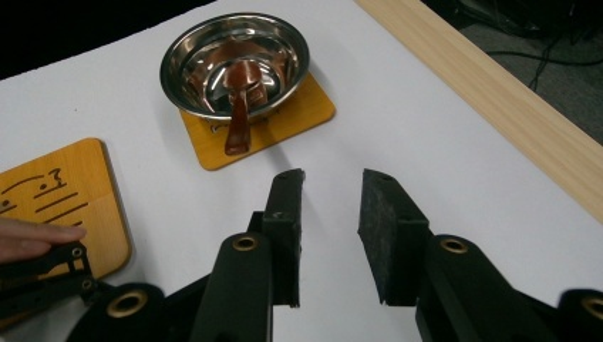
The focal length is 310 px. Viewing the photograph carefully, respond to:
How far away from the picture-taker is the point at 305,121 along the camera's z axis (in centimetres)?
30.0

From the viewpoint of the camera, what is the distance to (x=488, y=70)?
354 mm

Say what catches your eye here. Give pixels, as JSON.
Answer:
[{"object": "brown spoon", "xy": [239, 116]}]

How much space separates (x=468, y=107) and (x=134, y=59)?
372mm

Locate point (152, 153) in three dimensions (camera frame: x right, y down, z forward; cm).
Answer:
(-14.3, -1.7, 29.6)

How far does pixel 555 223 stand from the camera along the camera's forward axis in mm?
245

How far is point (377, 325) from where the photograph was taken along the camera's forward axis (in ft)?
0.709

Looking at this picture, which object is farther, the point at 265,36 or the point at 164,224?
the point at 265,36

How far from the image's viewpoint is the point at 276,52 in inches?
12.24

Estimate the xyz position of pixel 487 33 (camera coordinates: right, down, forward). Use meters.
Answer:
(0.846, -0.625, 1.396)

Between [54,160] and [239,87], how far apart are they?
186mm

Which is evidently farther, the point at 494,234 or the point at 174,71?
the point at 174,71

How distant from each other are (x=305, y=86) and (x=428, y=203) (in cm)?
16.7

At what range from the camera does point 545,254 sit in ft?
0.768

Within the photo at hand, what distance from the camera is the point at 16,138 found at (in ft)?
1.025

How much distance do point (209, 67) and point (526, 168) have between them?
12.37 inches

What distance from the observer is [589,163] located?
0.961 feet

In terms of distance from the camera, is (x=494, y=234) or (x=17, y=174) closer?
(x=494, y=234)
